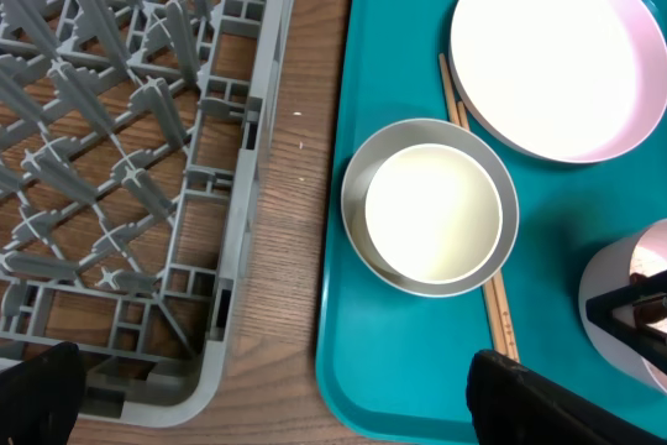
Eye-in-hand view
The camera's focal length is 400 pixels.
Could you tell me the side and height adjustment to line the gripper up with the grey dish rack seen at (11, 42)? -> Left: 19.3 cm, up: 6.3 cm.
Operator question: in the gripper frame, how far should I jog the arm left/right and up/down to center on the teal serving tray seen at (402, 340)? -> Right: 9.1 cm, down: 13.3 cm.
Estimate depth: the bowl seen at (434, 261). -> Approx. 21.6 cm.
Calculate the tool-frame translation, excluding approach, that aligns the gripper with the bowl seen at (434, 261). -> Right: 8.5 cm, down: 4.1 cm.
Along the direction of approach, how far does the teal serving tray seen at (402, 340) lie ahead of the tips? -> Approx. 15.5 cm.
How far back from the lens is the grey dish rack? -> Approx. 28.8 cm.
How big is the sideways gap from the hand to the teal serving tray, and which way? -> Right: 9.1 cm.
